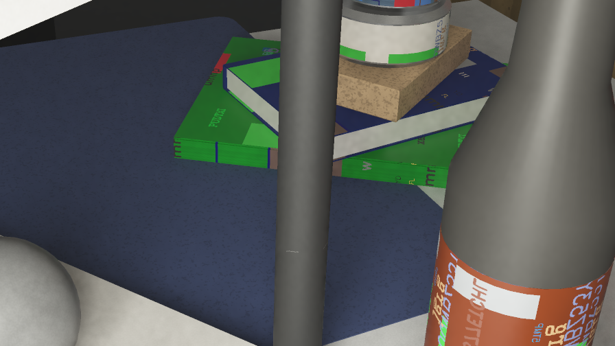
How far into the scene is the can seen at x=393, y=35, counting from the camera? In millimetres, please.
=> Looks like 565 mm.
So how far is the surface at x=169, y=110 from the can seen at x=393, y=35? In millimetres, please.
=> Somewhere around 171 mm.
Can you tell if the surface at x=257, y=110 is closer to the camera than the surface at x=474, y=280? True or false?
=> false
From the camera's point of view, is the surface at x=25, y=42 more than 3600 mm away? True or false?
=> false
The surface at x=474, y=280 from the surface at x=213, y=177, distance? In millimetres, please.
=> 286 mm or so.
Tell me how far into the scene the surface at x=163, y=251 sits, measured from the camera. In millimetres, please.
=> Roughly 497 mm.
